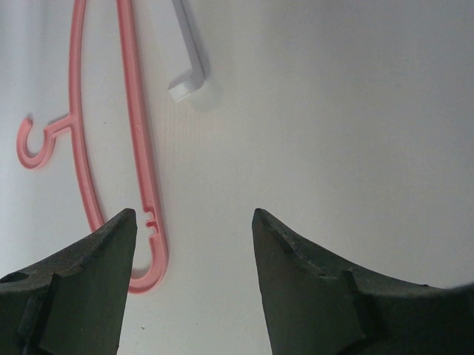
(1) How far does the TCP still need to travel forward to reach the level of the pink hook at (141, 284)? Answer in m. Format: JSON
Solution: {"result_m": 0.035}
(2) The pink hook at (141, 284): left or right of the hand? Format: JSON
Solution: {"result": "left"}
